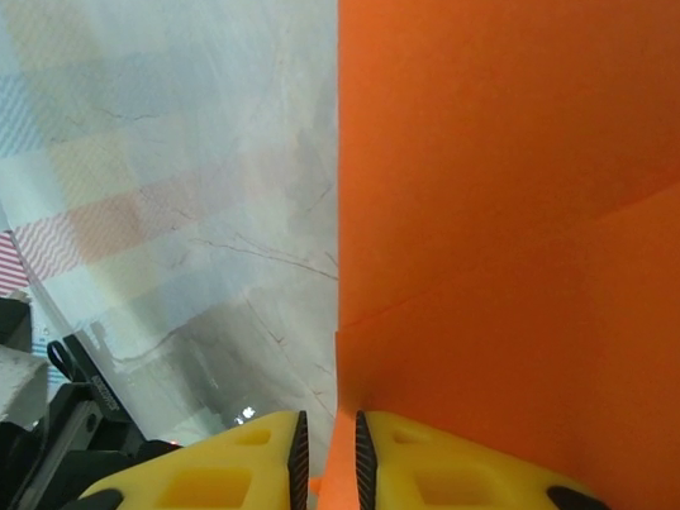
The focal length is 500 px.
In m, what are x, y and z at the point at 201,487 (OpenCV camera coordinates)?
(-0.019, 0.033, 0.070)

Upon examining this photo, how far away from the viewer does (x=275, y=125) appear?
8.4cm

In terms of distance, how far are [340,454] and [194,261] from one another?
2.64 inches

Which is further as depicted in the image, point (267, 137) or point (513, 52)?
point (267, 137)

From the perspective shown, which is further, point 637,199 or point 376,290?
point 376,290

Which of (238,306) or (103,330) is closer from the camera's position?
(238,306)

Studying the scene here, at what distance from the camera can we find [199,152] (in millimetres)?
110

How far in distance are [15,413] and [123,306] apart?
141mm

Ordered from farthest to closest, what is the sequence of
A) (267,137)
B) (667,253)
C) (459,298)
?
(267,137)
(459,298)
(667,253)

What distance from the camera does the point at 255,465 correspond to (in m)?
0.07

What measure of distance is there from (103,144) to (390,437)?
137 mm

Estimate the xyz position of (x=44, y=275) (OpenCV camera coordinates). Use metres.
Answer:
(-0.280, 0.019, 0.460)

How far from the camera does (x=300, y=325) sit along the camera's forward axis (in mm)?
106

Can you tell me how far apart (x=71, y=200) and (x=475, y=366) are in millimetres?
226

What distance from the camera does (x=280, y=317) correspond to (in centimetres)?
11.2

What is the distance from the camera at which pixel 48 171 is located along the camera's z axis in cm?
25.0

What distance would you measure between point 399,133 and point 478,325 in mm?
27

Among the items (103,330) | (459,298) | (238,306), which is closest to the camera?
(459,298)

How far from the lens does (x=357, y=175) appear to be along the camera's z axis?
0.233 ft

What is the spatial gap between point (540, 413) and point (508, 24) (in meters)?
0.05

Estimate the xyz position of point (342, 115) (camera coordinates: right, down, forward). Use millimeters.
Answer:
(0, -20, 70)

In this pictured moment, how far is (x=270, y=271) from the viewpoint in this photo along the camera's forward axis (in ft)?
0.35

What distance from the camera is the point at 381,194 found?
69mm
